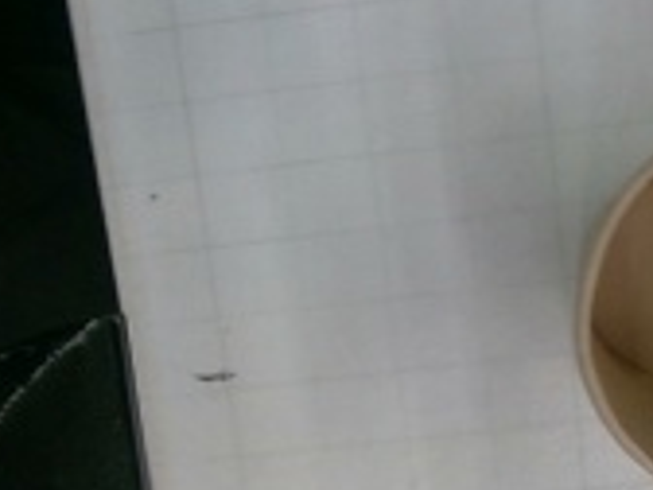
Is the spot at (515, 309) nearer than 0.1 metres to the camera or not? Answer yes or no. No
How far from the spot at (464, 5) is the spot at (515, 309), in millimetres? 81 millimetres
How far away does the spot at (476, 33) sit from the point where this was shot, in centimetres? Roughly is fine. 22 centimetres
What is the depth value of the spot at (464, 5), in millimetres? 221 millimetres
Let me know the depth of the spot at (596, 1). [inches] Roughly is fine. 8 inches
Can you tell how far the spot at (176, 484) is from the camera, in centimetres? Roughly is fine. 24 centimetres
